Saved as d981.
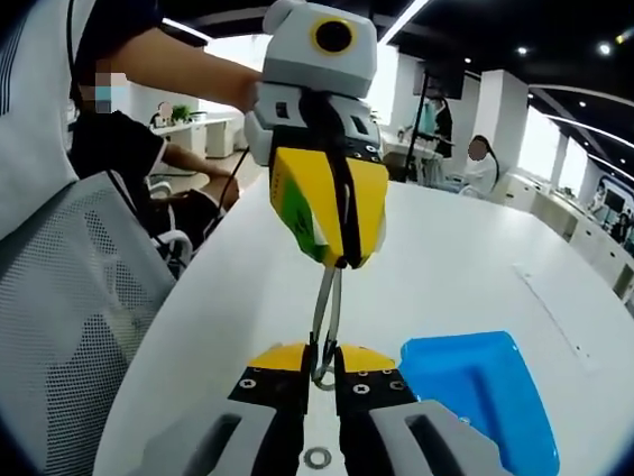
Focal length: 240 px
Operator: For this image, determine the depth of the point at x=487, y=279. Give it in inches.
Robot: Approximately 12.7 inches.
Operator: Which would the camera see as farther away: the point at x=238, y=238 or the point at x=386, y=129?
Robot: The point at x=386, y=129.
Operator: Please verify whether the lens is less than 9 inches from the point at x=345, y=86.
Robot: Yep.
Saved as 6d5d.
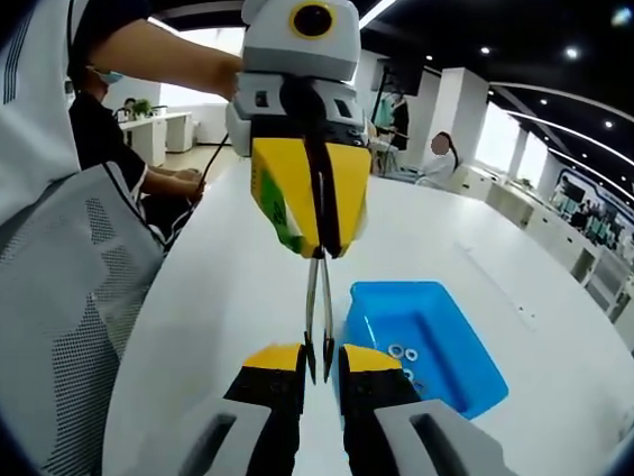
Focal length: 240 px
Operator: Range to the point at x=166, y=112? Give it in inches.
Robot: Approximately 133.0 inches.
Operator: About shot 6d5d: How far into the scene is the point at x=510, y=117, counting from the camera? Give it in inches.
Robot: Approximately 132.6 inches.
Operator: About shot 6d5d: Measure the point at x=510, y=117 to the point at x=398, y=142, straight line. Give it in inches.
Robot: Approximately 152.7 inches.
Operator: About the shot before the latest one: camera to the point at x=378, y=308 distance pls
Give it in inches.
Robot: Approximately 10.4 inches.
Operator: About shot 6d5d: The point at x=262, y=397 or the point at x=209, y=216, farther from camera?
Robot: The point at x=209, y=216.
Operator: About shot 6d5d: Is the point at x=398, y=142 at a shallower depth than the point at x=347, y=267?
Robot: Nope.
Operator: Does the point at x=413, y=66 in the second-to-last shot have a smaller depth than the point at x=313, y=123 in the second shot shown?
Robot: Nope.
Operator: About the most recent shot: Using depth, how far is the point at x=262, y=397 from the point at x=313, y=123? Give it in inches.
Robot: Approximately 5.1 inches.
